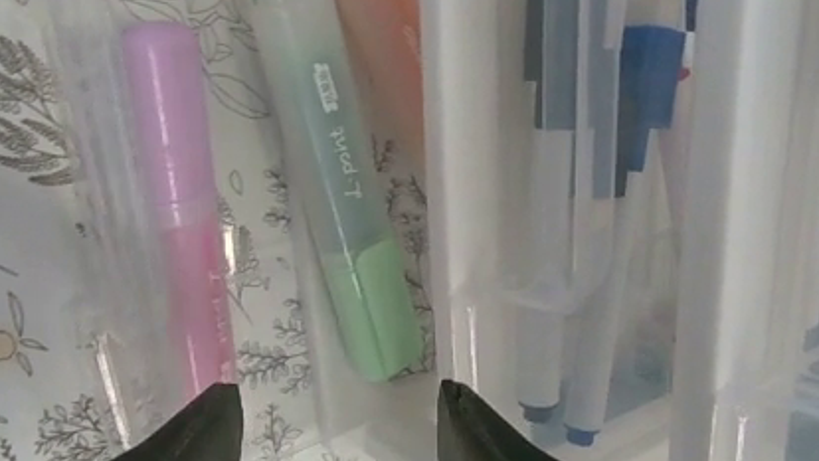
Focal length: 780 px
Scanning the image column by column from left to right, which do you reach first, the frosted green highlighter @ <329, 163> or the pink highlighter @ <161, 52>?
the pink highlighter
If a spotlight sweeping sideways lit the pink highlighter @ <161, 52> first and then the frosted green highlighter @ <329, 163>, which way was it moving, right or left?
right
If this image were a map with north pointing down, which of the frosted green highlighter @ <329, 163> or the pink highlighter @ <161, 52> would lie further north?
the frosted green highlighter
